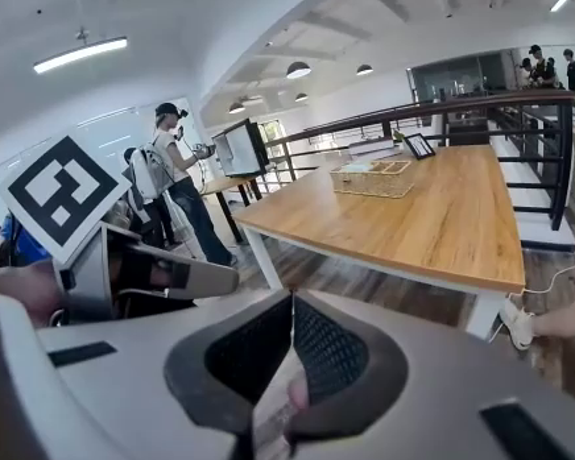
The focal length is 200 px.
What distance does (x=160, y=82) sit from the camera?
265.8cm

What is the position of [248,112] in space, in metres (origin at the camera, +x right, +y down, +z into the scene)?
(-1.229, -3.524, 5.347)

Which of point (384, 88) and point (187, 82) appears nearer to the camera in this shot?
point (187, 82)

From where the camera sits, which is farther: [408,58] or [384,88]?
[384,88]

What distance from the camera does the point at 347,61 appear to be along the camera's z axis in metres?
4.64

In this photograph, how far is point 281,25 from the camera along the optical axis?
4.523 ft

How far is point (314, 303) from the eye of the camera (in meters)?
0.09

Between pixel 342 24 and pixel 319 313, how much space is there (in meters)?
6.10

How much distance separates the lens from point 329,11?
269.3 centimetres

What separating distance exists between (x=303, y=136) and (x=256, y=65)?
4.05 m

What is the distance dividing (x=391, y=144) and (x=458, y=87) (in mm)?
5493

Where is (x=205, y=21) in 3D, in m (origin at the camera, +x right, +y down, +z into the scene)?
(-1.318, -3.051, 1.903)

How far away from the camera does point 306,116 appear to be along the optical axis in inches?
258.10

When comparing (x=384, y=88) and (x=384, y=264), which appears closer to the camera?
(x=384, y=264)

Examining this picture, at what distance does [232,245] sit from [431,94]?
6.26 meters

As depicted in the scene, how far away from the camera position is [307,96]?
6.09m

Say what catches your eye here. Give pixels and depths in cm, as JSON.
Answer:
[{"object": "holder", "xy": [375, 177], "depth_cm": 61.7}]

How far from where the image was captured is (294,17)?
4.143 ft
